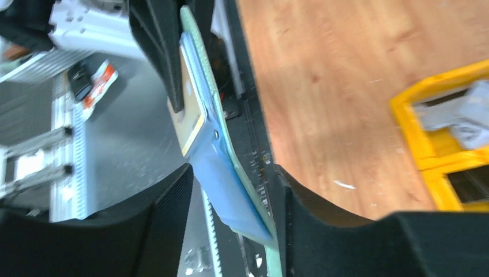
Along the gripper's pointing direction, the gold credit card at [189, 119] lies ahead of the fingertips by 4.2 cm.
The lateral correction needed for the gold credit card at [189, 119] is to the left.
